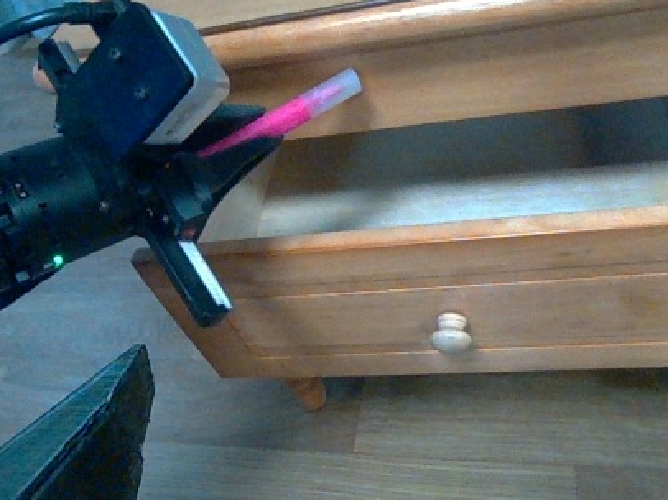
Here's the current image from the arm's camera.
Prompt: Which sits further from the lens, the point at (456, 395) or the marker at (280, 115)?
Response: the point at (456, 395)

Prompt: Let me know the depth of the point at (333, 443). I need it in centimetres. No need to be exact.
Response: about 72 cm

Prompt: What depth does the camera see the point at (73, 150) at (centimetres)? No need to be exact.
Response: about 27 cm

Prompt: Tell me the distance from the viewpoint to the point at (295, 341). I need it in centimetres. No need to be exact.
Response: about 44 cm

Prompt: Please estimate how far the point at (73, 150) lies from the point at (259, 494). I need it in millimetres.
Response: about 532 mm

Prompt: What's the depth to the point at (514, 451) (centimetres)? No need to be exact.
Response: about 66 cm

